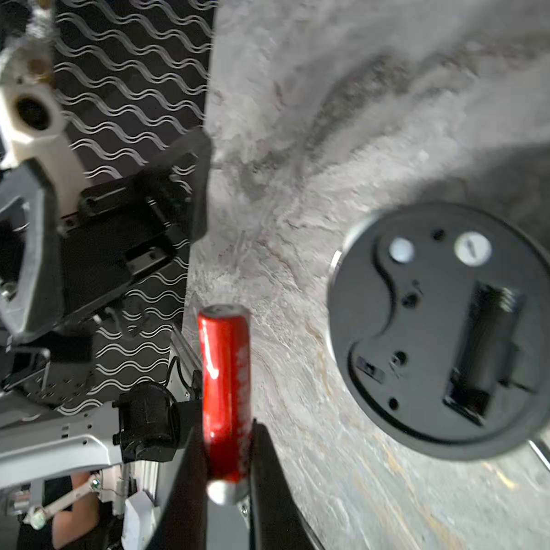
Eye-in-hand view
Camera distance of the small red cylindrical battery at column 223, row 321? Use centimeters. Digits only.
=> 7
